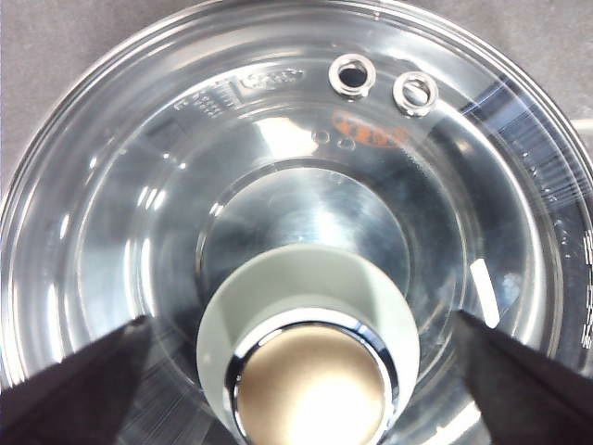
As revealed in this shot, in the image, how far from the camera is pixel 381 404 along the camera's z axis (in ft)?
0.256

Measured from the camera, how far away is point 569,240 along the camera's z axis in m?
0.171

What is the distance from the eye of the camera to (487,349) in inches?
3.92

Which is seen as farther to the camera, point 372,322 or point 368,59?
point 368,59

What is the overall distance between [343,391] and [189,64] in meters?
0.127

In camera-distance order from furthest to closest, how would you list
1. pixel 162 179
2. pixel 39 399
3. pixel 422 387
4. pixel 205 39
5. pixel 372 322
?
pixel 422 387, pixel 162 179, pixel 205 39, pixel 372 322, pixel 39 399

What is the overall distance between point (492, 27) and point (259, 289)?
26.5cm

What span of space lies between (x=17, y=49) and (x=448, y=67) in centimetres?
29.4

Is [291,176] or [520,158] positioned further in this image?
[291,176]

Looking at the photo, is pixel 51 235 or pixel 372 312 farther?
pixel 51 235

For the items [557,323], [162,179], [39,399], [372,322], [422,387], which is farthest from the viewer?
[422,387]

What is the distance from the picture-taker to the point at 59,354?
0.174 metres

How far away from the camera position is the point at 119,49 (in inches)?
5.95

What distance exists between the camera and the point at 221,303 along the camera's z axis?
0.130 m

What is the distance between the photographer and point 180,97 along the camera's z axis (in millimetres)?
167

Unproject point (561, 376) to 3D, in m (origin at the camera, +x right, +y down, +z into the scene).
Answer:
(0.051, 0.031, 0.085)

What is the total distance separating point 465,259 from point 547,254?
64 mm

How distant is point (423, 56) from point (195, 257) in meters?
0.167

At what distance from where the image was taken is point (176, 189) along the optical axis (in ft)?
0.722

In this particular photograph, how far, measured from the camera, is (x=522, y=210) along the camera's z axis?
18.4 centimetres

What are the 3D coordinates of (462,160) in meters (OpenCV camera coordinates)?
(0.071, -0.028, 0.195)

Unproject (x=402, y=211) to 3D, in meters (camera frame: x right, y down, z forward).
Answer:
(0.058, -0.006, 0.260)

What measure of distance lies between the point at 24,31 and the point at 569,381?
1.181 feet
